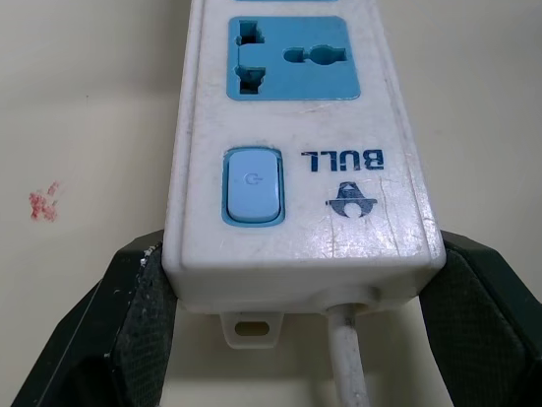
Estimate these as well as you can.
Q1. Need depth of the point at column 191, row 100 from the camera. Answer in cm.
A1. 9.4 centimeters

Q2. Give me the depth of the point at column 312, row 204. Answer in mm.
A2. 80 millimeters

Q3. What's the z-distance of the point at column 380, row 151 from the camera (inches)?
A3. 3.4 inches

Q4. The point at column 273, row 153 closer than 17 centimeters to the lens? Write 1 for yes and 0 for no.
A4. 1

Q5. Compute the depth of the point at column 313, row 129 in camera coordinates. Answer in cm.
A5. 9.0 centimeters

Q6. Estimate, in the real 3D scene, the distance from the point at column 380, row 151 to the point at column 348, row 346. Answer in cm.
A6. 4.3 centimeters

